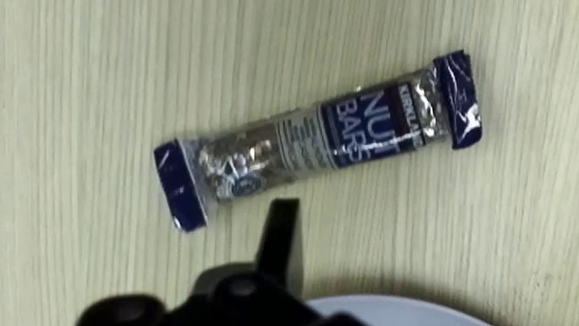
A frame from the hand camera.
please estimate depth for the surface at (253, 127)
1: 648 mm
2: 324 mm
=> 2
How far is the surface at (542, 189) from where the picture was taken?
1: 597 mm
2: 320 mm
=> 2
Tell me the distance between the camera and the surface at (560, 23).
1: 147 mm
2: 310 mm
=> 2
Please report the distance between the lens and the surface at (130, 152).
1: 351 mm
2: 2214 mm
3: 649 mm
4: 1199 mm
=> 1
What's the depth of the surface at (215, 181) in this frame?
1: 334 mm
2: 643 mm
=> 1
